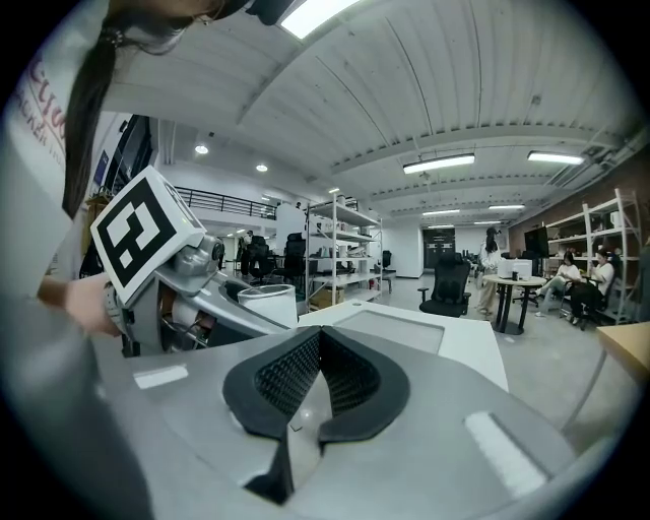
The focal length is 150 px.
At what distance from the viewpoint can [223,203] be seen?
15.740 ft

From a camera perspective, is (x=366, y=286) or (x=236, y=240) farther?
(x=236, y=240)

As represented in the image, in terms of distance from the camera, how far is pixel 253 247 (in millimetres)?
2356

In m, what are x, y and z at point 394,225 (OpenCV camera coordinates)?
(2.286, -1.047, 4.807)

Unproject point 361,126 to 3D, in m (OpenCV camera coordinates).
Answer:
(0.393, -1.465, 1.387)

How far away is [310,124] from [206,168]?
5.092 metres

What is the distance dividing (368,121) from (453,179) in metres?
2.121

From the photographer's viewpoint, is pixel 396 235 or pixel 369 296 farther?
pixel 396 235

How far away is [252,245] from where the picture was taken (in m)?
2.362

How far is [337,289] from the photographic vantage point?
5.664 feet

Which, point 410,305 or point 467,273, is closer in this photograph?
point 467,273

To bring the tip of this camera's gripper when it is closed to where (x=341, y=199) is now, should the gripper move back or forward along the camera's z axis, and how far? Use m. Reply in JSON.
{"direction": "forward", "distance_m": 1.853}

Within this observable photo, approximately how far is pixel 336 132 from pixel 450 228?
15.631 feet

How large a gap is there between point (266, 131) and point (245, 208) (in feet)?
15.528

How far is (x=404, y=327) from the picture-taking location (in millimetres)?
395

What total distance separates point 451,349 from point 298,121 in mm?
2068

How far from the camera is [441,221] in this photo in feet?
13.973

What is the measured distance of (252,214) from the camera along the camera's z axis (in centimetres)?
566.2

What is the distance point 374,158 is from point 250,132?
5.041 feet

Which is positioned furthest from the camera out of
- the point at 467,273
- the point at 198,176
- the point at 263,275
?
the point at 198,176

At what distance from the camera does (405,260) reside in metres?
4.679

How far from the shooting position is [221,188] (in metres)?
4.653

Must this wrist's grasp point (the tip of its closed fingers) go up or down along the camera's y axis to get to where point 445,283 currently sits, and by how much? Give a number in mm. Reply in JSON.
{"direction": "down", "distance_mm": 222}

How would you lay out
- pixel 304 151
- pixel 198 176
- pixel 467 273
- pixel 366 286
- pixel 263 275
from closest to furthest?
pixel 467 273
pixel 304 151
pixel 263 275
pixel 366 286
pixel 198 176

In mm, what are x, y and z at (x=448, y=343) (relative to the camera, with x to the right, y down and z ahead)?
(313, 221, 299)

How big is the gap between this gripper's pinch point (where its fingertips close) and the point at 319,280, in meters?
1.785

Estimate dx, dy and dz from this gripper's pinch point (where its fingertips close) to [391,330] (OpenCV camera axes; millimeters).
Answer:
(190, 151, 279)
